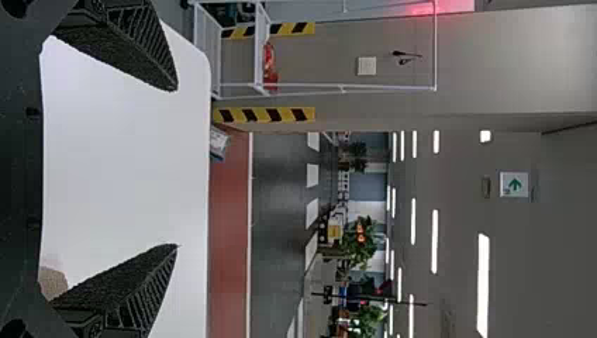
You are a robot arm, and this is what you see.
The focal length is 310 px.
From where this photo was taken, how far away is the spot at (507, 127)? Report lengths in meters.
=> Around 2.45m
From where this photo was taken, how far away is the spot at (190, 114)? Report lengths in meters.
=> Around 0.60m
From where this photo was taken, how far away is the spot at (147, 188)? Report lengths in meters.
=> Around 0.48m
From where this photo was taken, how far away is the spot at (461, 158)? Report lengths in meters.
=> Around 4.73m
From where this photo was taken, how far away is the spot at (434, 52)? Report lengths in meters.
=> Around 1.89m
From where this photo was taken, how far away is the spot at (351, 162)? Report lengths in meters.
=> Around 11.86m
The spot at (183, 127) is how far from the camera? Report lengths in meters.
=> Around 0.57m
